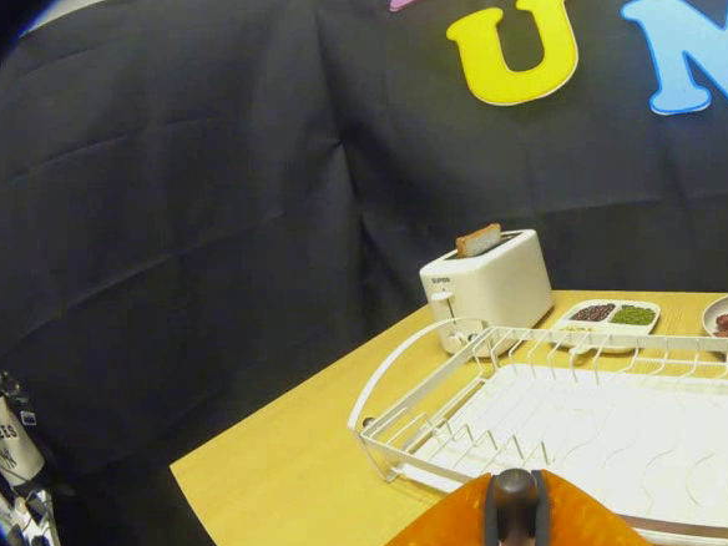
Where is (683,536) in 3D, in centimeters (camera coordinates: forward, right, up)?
(15.2, 19.1, -20.4)

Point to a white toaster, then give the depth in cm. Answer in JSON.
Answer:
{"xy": [490, 284], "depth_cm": 57.2}

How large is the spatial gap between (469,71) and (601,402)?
0.853m

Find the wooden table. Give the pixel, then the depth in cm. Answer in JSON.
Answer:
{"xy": [269, 474], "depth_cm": 47.0}

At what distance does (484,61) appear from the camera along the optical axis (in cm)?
80.0

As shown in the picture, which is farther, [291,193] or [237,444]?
[291,193]

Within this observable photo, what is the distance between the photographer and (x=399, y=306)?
1.230m

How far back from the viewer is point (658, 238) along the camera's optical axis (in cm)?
61.5

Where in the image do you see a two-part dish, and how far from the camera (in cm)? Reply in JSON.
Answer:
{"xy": [608, 314], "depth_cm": 57.3}

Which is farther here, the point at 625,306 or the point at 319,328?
the point at 319,328

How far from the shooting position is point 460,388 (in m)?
0.511

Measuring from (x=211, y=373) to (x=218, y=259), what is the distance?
12.65 inches

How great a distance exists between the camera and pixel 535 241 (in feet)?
2.203

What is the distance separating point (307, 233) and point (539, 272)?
67.0cm

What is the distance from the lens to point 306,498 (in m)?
0.396

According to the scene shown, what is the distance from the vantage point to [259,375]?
1.064m

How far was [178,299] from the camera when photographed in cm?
96.4

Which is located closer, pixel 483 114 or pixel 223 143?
pixel 483 114

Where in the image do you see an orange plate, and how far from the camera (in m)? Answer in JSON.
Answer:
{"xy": [586, 542], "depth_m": 0.069}

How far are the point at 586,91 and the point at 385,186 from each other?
0.607 meters

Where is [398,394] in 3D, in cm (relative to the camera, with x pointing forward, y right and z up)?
(57.6, 4.3, -20.2)
